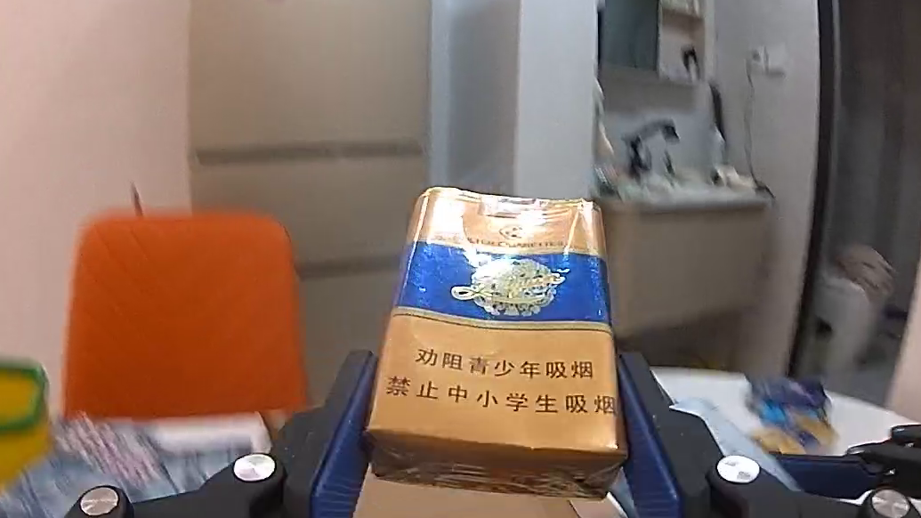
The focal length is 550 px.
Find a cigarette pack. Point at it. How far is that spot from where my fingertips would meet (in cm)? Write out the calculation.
Where the fingertips would meet: pixel (487, 364), depth ~ 13.1 cm
Cigarette pack: pixel (500, 341), depth ~ 11.1 cm
Forward = object depth - fingertip depth = 11.1 - 13.1 = -2.0 cm
Right of the fingertips ~ 0.3 cm
Down from the fingertips ~ -1.0 cm
Distance = sqrt(forward**2 + right**2 + down**2) = sqrt((-2.0)**2 + 0.3**2 + (-1.0)**2) = 2.3 cm
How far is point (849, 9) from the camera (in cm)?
234.6
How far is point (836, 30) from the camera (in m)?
1.764
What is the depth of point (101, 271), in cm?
62.0
